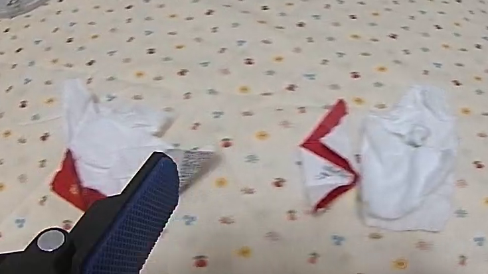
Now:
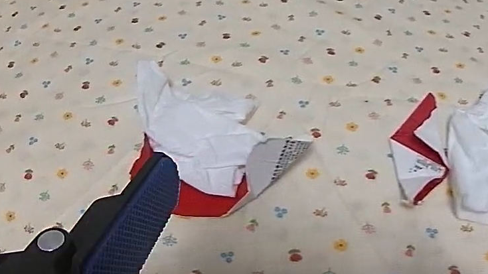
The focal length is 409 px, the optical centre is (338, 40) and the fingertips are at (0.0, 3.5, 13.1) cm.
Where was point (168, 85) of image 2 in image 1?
[93, 102]
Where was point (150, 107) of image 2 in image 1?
[74, 122]
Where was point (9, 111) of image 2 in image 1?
out of view
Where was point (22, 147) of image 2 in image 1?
out of view
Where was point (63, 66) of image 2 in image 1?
[5, 87]
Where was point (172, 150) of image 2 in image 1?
[89, 163]
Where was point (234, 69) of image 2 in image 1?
[155, 83]
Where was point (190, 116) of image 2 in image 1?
[107, 130]
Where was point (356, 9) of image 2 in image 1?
[279, 17]
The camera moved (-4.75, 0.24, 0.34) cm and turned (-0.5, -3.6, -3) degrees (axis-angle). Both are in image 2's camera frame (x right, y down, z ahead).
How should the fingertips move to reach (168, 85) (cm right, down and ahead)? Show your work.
Match in image 1: (93, 102)
Lens distortion: too large to triangulate
Estimated depth ≈ 26.9 cm
Right of the camera ≈ -11.9 cm
Down from the camera ≈ 3.2 cm
Offset = (right, down, depth) − fingertips = (-11.9, 3.2, 26.9) − (0.0, 3.5, 13.1) = (-11.9, -0.3, 13.8) cm
Would the fingertips close on that exact spot? no
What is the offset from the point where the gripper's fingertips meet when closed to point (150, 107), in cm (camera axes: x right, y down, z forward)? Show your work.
Match in image 1: (74, 122)
Lens distortion: too large to triangulate
Estimated depth ≈ 24.7 cm
Right of the camera ≈ -12.4 cm
Down from the camera ≈ 4.4 cm
Offset = (right, down, depth) − fingertips = (-12.4, 4.4, 24.7) − (0.0, 3.5, 13.1) = (-12.4, 0.9, 11.6) cm
Would the fingertips close on that exact spot? no
